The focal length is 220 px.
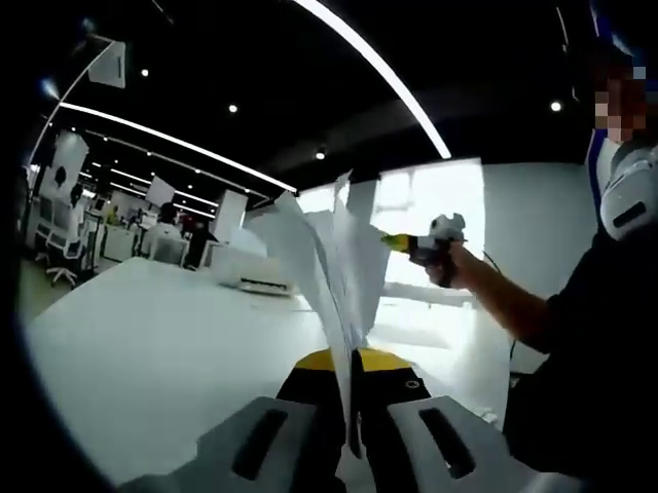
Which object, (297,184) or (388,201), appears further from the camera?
(297,184)

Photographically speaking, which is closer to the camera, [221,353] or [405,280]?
[221,353]

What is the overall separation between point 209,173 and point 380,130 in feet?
13.719

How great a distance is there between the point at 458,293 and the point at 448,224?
2203mm

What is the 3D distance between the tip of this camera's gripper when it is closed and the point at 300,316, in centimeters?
45.4

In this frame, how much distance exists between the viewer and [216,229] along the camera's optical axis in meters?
4.939

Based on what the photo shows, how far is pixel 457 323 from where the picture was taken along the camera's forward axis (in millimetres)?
785

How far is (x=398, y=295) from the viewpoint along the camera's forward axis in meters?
2.783

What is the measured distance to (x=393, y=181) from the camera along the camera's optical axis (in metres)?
3.305

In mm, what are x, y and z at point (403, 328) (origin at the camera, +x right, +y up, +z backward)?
(169, -244, -604)

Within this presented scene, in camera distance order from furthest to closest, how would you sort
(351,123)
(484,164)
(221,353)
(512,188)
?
(351,123), (484,164), (512,188), (221,353)

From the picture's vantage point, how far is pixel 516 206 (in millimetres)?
1925

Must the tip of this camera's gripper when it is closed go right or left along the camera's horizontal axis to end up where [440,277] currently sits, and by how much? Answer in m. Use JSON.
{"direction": "right", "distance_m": 0.188}

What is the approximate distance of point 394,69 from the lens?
1336mm

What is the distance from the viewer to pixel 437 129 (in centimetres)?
200.3

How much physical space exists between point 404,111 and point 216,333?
2945 mm

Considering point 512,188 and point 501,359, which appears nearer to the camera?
point 501,359

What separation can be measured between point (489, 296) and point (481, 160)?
2.800 metres

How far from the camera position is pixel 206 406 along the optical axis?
105 millimetres

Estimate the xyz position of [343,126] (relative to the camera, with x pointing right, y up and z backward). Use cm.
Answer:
(-4.9, 177.9, -287.0)

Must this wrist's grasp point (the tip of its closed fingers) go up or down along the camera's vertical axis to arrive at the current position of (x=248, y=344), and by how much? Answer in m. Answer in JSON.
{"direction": "down", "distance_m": 0.089}

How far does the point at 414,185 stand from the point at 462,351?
296.9cm

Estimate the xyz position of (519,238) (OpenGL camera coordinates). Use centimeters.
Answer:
(191.2, 8.9, -184.6)

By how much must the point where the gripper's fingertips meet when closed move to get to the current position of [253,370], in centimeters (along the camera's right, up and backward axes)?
(-10.1, -8.6, -7.1)

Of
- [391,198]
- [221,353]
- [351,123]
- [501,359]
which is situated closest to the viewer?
[221,353]

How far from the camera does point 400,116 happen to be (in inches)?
96.03

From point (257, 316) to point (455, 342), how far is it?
482mm
